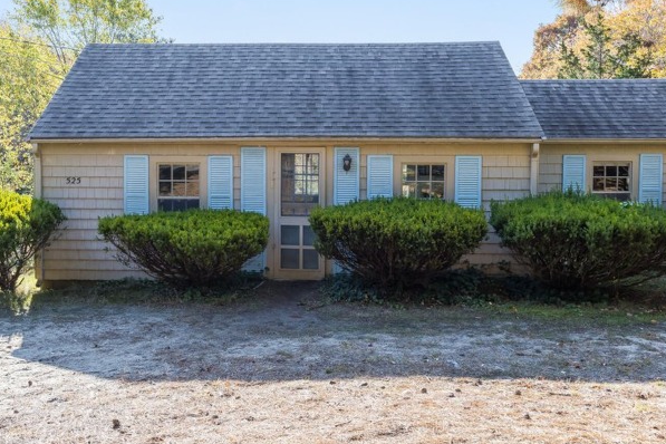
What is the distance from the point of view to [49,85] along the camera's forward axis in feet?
55.8

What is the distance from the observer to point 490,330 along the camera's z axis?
261 inches

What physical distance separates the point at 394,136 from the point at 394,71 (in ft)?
6.78

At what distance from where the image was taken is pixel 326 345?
5.90 meters

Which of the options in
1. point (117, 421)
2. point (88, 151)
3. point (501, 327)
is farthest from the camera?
point (88, 151)

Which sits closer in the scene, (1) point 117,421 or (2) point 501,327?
(1) point 117,421

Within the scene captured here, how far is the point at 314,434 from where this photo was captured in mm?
3548

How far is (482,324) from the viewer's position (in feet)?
22.8

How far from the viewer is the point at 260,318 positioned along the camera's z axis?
23.2 feet

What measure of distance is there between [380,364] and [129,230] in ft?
13.2

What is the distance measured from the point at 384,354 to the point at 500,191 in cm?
444

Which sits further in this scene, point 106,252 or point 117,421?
point 106,252

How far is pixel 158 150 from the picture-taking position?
341 inches

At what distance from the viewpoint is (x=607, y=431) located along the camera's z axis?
3.55 meters

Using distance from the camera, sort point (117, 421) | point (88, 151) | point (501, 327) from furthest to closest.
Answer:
point (88, 151)
point (501, 327)
point (117, 421)

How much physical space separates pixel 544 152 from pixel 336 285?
14.6 ft

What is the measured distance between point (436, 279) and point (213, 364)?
13.4 feet

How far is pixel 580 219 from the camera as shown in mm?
7395

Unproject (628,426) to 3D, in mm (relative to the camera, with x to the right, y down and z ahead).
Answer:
(1757, 1218, 3651)

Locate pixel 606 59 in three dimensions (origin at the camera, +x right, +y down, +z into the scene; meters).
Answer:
(8.09, -4.85, 17.41)

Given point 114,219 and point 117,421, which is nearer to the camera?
point 117,421

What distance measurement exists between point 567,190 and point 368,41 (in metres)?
4.54

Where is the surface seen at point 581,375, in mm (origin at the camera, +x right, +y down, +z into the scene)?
(2075, 1280, 5064)
